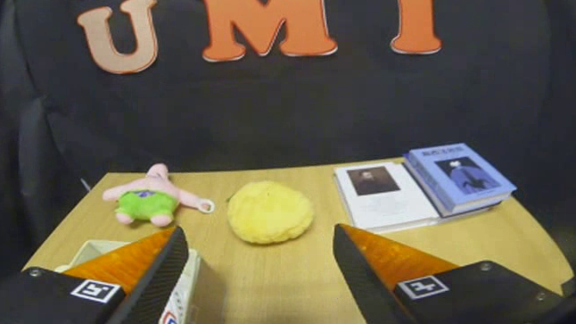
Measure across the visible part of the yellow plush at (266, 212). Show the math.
Physical size ≈ 15.5 cm
Endpoints: (227, 212), (313, 212)
Size in the image = 313 - 227 = 86 px
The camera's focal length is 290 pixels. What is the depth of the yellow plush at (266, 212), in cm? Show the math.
Distance from the camera = focal length × physical size / size in the image = 290 × 15.5 / 86 = 52.3 cm
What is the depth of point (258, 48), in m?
0.752
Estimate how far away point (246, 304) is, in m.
0.381
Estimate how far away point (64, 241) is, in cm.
50.7
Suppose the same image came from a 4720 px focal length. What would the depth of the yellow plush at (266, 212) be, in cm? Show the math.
Distance from the camera = focal length × physical size / size in the image = 4720 × 15.5 / 86 = 850.7 cm
